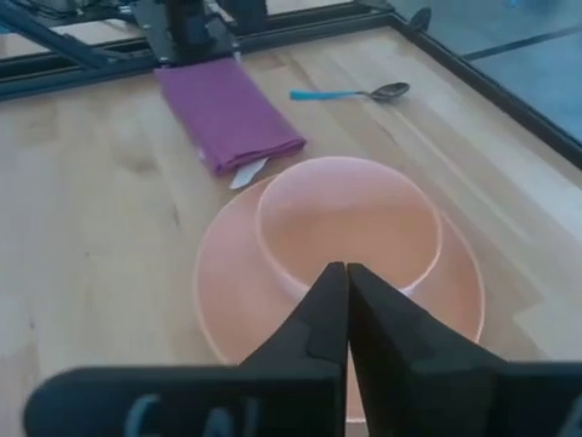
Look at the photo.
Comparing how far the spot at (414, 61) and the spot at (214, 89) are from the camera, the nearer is the spot at (214, 89).
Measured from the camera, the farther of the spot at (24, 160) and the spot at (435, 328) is the spot at (24, 160).
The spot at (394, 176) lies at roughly 36.1 cm from the camera.
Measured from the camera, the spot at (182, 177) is 47.5 cm away.
